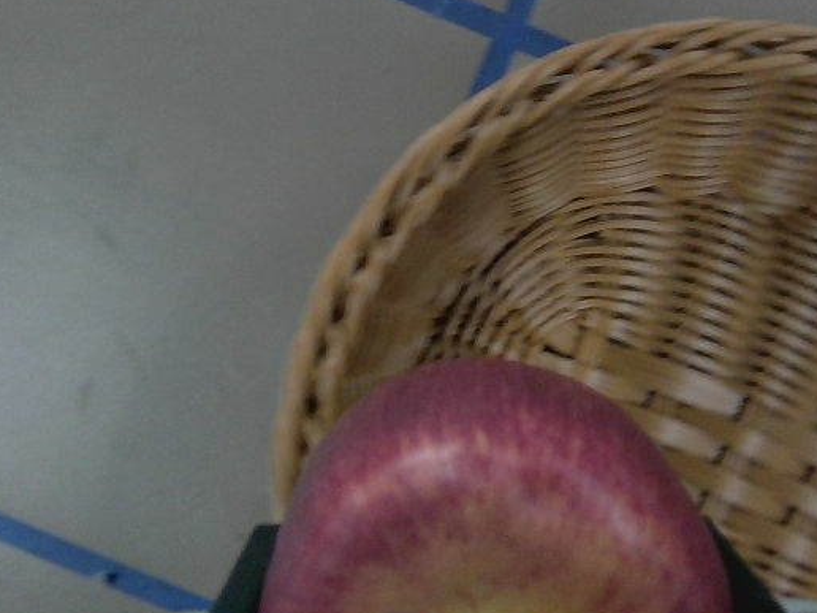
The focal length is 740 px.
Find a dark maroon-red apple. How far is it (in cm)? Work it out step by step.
Location: (485, 515)
Edge pixels: (288, 510), (695, 510)
Size in pixels = 695 - 288 = 407 px
Actual size ≈ 7.2 cm
Distance = focal length * actual size / size in pixels = 740 * 7.2 / 407 = 13.1 cm
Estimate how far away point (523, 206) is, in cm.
24.1
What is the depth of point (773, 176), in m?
0.241
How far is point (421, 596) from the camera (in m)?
0.125
